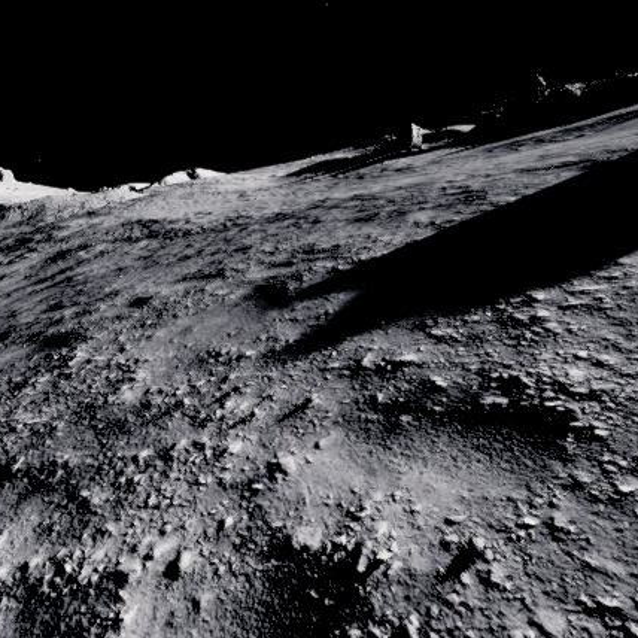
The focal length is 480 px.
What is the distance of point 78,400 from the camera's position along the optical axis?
3738 mm

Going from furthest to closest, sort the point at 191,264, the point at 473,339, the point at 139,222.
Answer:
the point at 139,222, the point at 191,264, the point at 473,339

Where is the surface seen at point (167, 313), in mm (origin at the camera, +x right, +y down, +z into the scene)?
(-1664, -100, 5562)

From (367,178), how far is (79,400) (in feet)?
82.7

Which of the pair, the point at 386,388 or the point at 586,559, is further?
the point at 386,388

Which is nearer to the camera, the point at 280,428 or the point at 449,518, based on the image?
the point at 449,518

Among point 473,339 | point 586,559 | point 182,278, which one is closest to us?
point 586,559

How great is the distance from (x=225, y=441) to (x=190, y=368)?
1.26 meters

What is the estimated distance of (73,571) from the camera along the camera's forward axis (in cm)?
200

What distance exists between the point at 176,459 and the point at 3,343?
5099 mm

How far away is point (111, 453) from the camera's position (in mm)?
2798

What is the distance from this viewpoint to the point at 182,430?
9.22 feet

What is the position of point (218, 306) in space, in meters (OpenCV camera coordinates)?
(-1.05, -0.17, 5.24)

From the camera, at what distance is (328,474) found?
2.05m

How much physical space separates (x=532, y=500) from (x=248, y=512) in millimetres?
1060

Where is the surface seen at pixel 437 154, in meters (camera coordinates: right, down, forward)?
(9.05, -12.58, 34.24)

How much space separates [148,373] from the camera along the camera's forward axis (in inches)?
152

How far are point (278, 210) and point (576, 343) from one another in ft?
55.0

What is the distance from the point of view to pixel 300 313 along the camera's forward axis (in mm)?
4186

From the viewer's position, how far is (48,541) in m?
2.23

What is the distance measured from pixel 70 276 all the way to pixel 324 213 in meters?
6.99

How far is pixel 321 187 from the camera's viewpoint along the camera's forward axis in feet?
93.1
